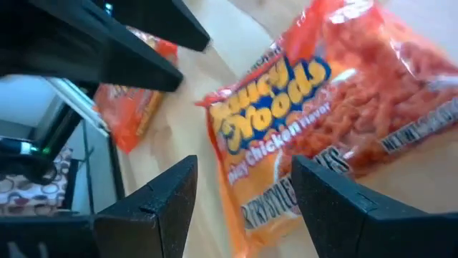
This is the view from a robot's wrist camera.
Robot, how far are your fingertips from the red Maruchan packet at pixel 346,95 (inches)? My estimate: 2.2in.
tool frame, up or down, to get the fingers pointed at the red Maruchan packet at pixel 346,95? Move up.
